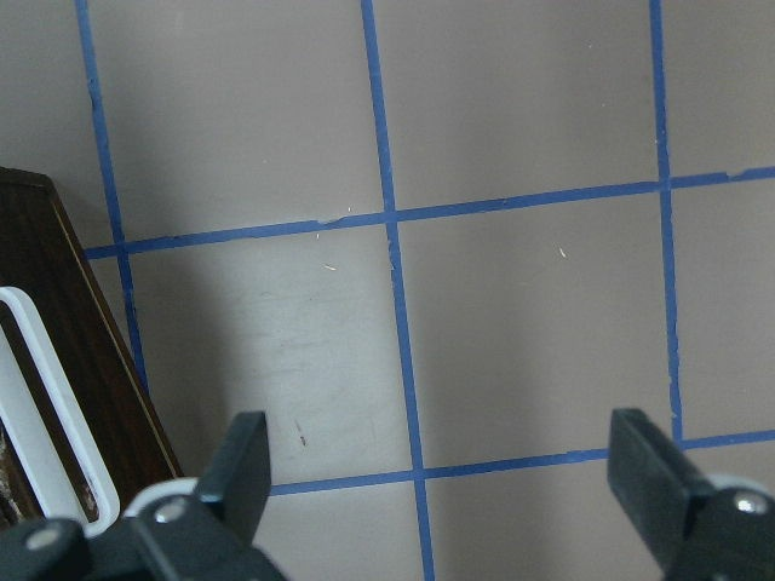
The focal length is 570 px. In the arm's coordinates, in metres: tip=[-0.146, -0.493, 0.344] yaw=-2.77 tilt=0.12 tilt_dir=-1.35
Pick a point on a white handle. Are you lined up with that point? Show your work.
White handle: pixel (19, 416)
Spot straight below the gripper: (412, 297)
Offset right in the picture ≈ -0.235 m
Offset up in the picture ≈ -0.049 m
Picture right, in the arm's axes = (cos(yaw), sin(yaw)) = (cos(-2.77), sin(-2.77)) = (-0.932, -0.363)
Picture up, in the arm's axes = (-sin(yaw), cos(yaw)) = (0.363, -0.932)
Move = offset right · picture right + offset up · picture up = -0.235 · (-0.932, -0.363) + (-0.049) · (0.363, -0.932) = (0.201, 0.131) m
Target = tip + move = (-0.146, -0.493) + (0.201, 0.131) = (0.055, -0.362) m
Distance to move = √(0.201² + 0.131²) = 0.240 m
Lined up (within 0.02 m)? 0.240 ≥ 0.02, so no
